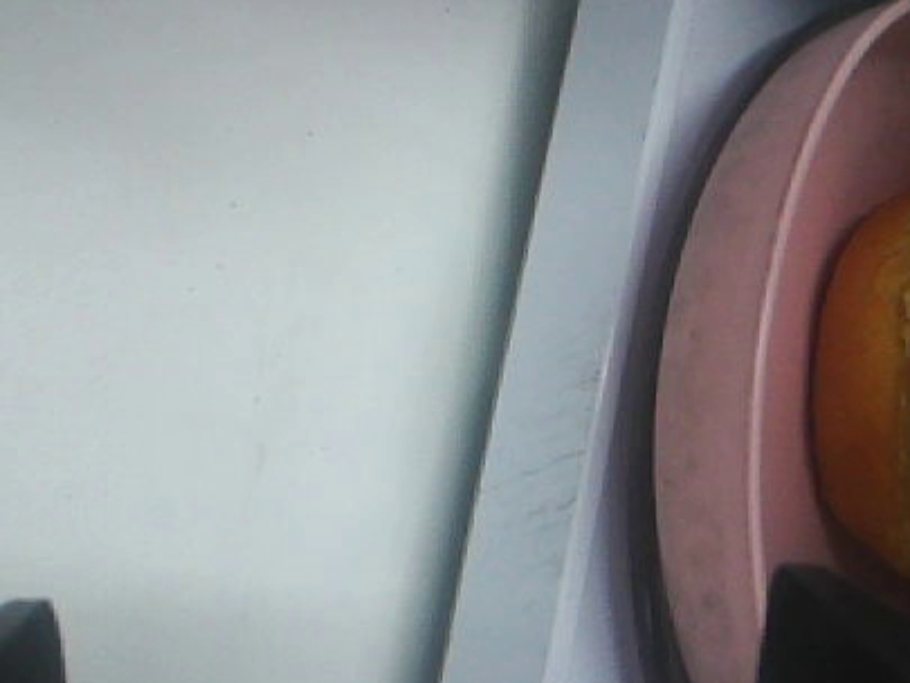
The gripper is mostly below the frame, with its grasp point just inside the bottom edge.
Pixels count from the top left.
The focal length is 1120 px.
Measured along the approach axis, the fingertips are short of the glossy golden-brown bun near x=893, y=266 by 6.3 in.
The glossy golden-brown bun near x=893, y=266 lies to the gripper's right.
